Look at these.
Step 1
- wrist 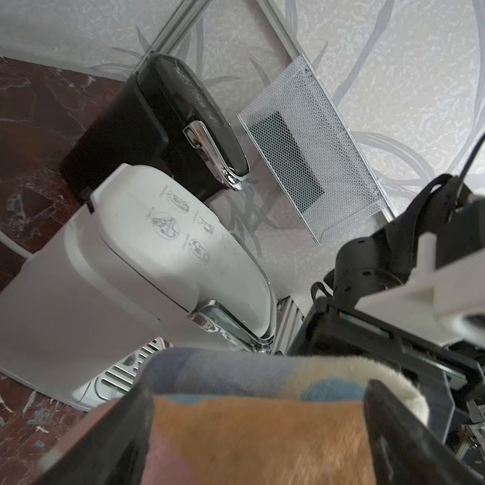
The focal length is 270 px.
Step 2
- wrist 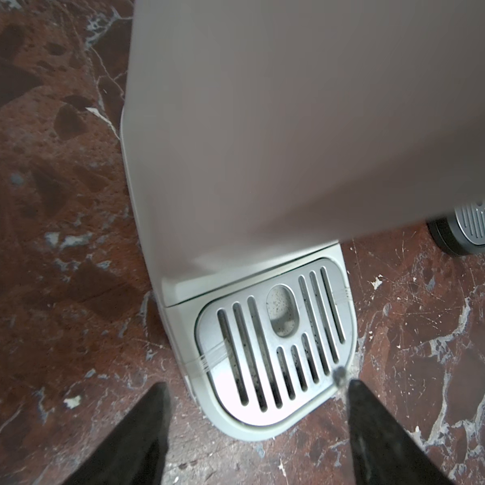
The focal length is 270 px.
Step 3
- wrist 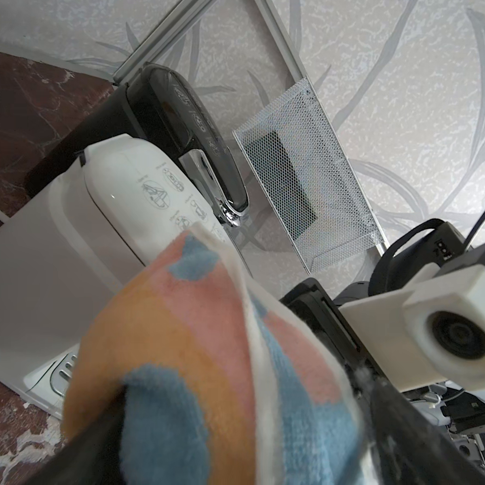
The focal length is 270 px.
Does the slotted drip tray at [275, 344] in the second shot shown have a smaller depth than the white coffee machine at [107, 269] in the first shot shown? yes
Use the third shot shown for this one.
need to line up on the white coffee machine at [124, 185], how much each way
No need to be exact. 90mm to the left, then 37mm up
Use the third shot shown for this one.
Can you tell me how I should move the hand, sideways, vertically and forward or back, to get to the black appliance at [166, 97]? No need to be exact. 101mm to the left, then 85mm up, then 273mm forward
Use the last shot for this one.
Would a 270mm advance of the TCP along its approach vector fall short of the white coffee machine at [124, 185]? no
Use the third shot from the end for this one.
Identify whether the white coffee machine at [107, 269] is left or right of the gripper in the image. left
